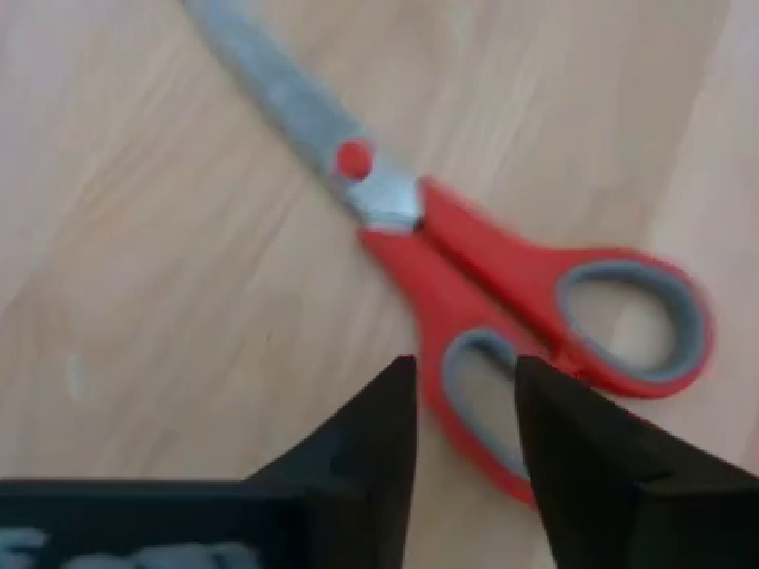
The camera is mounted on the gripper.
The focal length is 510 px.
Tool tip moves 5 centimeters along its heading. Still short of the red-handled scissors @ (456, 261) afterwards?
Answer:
no
